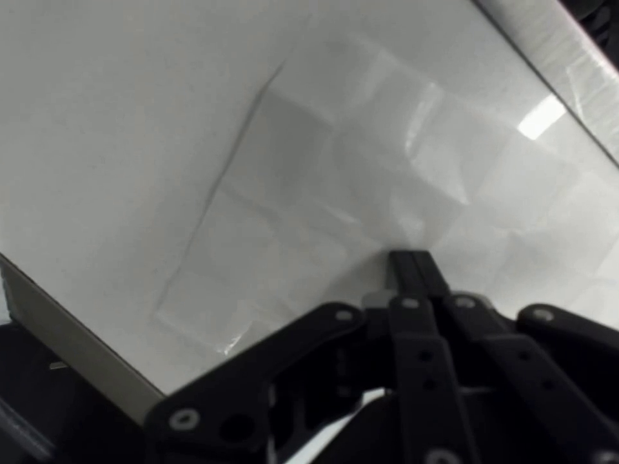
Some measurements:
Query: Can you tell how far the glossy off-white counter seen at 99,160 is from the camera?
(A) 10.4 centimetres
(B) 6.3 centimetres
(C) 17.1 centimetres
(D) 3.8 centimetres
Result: C
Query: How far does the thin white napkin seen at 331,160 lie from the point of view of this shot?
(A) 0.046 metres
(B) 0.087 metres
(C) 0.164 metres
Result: C
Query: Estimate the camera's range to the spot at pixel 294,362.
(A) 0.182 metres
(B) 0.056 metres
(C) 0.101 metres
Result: C
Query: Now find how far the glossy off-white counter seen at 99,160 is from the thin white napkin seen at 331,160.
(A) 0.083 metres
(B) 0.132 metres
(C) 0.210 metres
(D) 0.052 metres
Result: A
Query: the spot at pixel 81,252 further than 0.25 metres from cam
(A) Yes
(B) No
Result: B
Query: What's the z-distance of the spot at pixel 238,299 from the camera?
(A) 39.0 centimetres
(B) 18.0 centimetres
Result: B
